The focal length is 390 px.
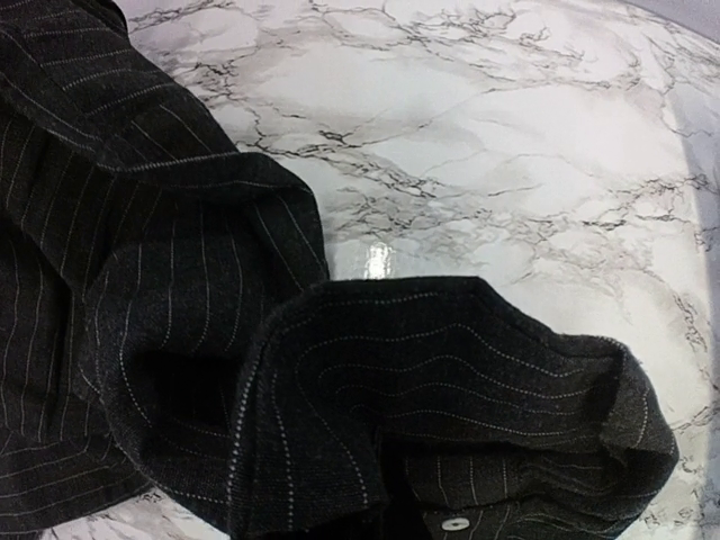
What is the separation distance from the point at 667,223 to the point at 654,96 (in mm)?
102

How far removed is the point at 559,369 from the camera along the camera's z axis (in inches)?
4.42

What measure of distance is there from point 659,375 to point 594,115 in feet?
0.520

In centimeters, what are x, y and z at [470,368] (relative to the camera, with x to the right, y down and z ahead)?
(3.8, 3.2, 11.7)

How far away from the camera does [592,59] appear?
208 mm

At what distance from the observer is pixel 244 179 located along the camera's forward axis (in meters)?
0.142

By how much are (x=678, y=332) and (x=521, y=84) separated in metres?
0.173

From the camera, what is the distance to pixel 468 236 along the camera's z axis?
0.599 feet

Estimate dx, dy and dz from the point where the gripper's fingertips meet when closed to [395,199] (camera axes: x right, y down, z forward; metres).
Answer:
(0.021, -0.085, 0.096)

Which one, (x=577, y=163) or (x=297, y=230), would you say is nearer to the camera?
(x=297, y=230)

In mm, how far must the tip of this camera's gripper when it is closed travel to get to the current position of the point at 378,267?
103

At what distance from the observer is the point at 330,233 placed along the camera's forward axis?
0.188m

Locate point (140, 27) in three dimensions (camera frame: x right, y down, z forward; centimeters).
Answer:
(-17.2, -19.6, 24.3)

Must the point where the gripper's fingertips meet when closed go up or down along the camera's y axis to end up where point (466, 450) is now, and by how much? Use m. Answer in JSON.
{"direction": "down", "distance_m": 0.019}

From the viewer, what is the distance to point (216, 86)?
0.217 m

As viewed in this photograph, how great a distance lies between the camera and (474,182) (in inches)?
7.46

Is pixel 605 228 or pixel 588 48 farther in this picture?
pixel 588 48

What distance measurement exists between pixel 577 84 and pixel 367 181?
6.20 inches

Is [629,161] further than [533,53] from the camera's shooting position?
No

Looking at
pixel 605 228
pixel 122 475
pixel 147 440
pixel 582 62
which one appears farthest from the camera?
pixel 582 62

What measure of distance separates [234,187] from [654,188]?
0.233 m

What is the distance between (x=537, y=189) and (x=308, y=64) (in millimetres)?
152

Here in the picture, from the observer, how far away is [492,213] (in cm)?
18.5

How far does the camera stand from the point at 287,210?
158 millimetres

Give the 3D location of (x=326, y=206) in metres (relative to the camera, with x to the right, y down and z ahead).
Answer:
(-0.012, -0.030, 0.191)

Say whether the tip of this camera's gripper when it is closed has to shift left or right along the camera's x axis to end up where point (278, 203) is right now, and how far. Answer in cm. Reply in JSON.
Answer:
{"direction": "left", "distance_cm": 3.1}

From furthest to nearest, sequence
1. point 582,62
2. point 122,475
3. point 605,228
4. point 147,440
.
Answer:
point 582,62
point 605,228
point 122,475
point 147,440
